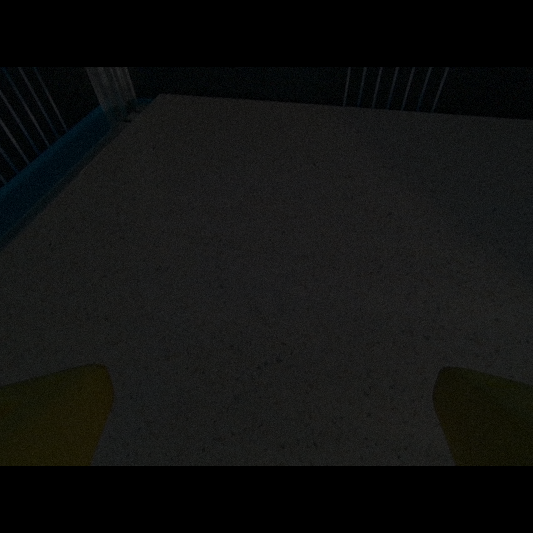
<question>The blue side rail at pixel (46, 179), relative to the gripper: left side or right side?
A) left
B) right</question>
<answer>A</answer>
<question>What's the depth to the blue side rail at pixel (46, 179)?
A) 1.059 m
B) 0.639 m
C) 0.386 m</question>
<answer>C</answer>
